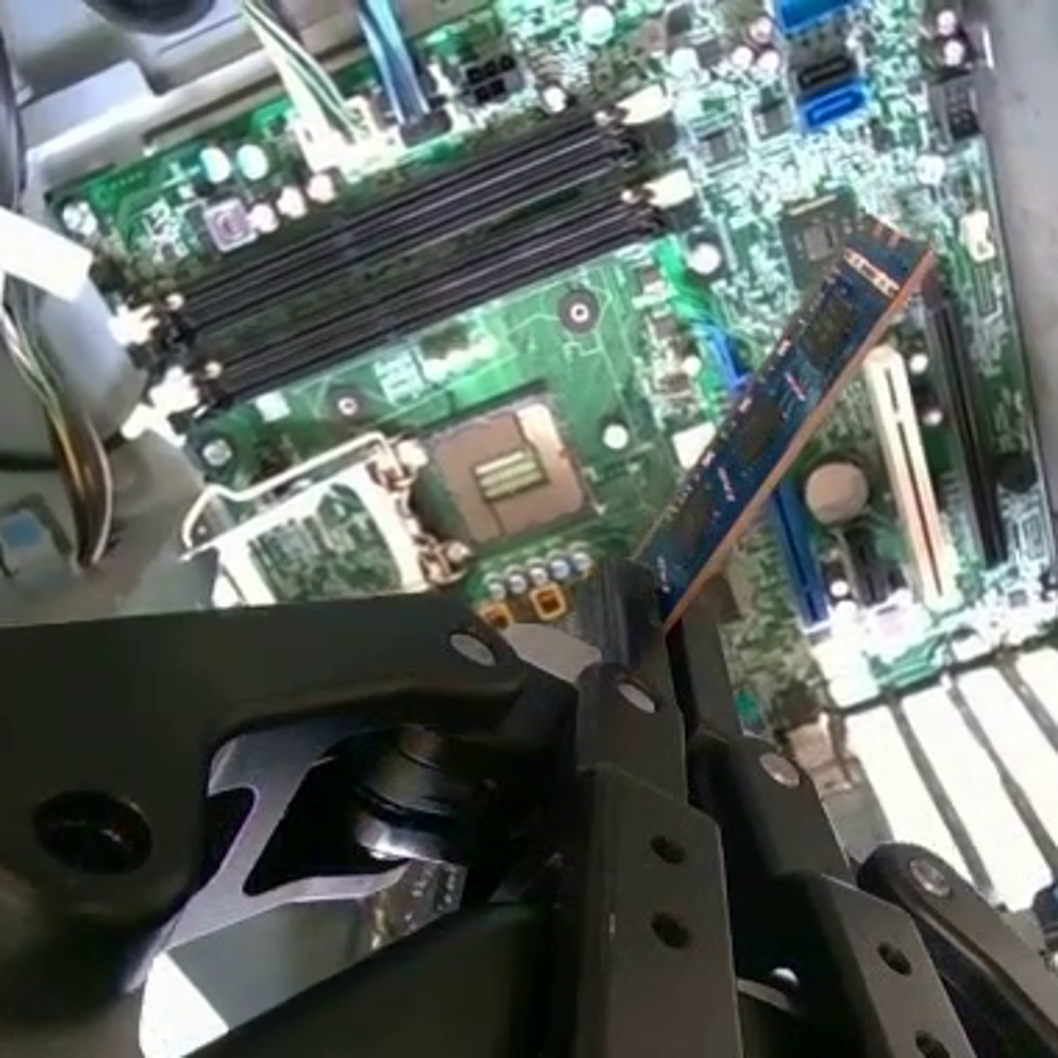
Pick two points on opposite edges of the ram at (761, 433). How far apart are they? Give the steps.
Actual span ≈ 5.6 cm
Endpoints: (654, 581), (906, 234)
Span in the image = √((906 - 654)² + (581 - 234)²) = 429 px
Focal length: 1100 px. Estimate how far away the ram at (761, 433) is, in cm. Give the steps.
Depth = focal length · actual span / span in the image = 1100 · 5.6 / 429 = 14.4 cm
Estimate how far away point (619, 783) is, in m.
0.100
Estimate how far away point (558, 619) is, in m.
0.366
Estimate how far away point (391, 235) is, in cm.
30.2
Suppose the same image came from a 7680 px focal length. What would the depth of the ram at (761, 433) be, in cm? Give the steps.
Depth = focal length · actual span / span in the image = 7680 · 5.6 / 429 = 100.3 cm
